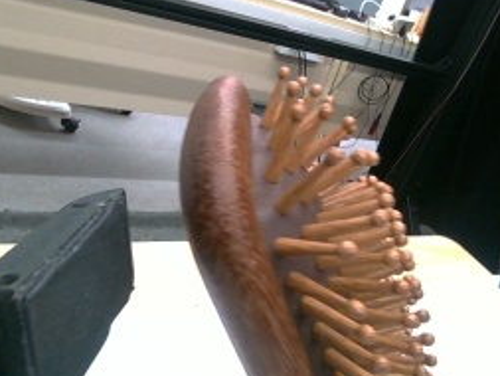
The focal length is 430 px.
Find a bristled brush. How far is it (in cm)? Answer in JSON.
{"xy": [297, 230], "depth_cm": 6.9}
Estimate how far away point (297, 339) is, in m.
0.07
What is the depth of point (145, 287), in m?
0.32
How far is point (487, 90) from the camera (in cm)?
128.0
